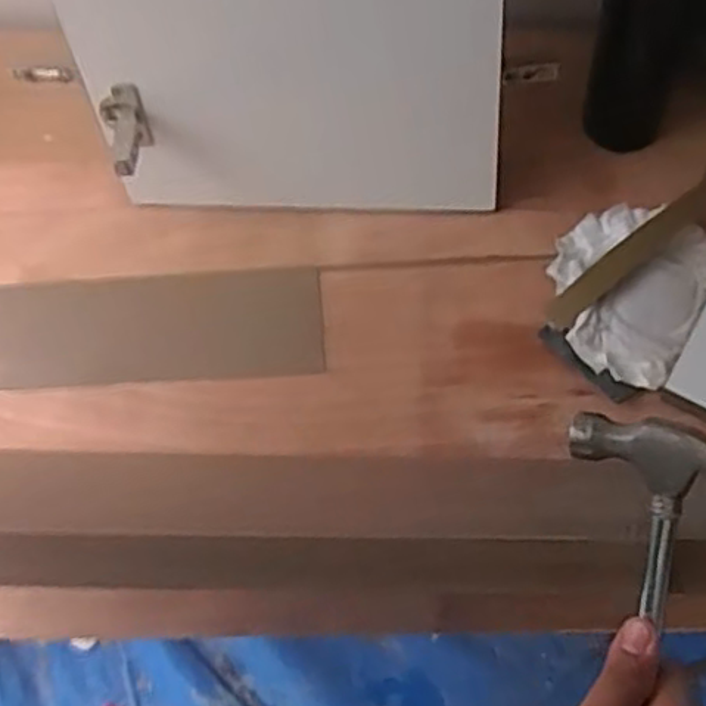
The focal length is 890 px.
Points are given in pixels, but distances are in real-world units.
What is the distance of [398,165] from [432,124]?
50 millimetres

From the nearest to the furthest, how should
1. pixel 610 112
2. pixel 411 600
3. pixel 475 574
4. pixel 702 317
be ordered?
pixel 475 574
pixel 411 600
pixel 702 317
pixel 610 112

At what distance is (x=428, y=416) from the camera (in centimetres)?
76.2

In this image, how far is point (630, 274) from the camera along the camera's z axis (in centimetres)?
78.5

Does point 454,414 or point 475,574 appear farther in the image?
point 454,414

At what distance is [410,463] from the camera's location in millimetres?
757

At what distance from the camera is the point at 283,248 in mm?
866

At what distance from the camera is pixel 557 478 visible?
71.5 centimetres

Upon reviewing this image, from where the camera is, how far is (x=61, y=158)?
36.66 inches

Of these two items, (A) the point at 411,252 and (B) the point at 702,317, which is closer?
(B) the point at 702,317

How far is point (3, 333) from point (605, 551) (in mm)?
617

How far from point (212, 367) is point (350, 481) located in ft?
0.527

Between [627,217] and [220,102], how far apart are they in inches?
14.64

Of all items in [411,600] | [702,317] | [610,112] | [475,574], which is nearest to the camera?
[475,574]

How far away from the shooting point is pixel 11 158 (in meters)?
0.927

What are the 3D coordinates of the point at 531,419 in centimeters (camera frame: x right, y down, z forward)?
(15.4, 5.7, 75.2)

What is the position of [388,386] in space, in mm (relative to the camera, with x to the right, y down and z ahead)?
(33, 30, 775)

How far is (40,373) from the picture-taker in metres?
0.824

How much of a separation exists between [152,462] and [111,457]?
3.4 cm

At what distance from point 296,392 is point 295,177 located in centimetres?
20.1

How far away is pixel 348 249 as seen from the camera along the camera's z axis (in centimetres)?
86.1

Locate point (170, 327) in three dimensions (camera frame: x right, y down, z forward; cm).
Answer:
(-15.9, -2.0, 83.3)
